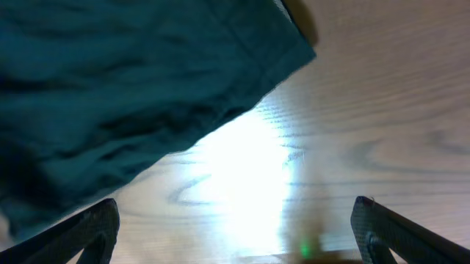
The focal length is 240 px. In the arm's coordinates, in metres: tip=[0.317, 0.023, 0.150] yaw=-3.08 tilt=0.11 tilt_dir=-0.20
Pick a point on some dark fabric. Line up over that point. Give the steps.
Dark fabric: at (131, 73)
Going straight down, the gripper lands at: (250, 104)
Error right in the image ≈ -0.126 m
Error up in the image ≈ 0.028 m
Image right, in the arm's axes = (cos(yaw), sin(yaw)) = (cos(-3.08), sin(-3.08)) = (-0.998, -0.062)
Image up, in the arm's axes = (-sin(yaw), cos(yaw)) = (0.062, -0.998)
Move = error right · image right + error up · image up = -0.126 · (-0.998, -0.062) + 0.028 · (0.062, -0.998) = (0.127, -0.020) m
Target = tip + move = (0.317, 0.023) + (0.127, -0.020) = (0.444, 0.003) m
Distance to move = √(0.127² + (-0.020)²) = 0.129 m
Lined up before moving (within 0.02 m)? 0.129 ≥ 0.02, so no
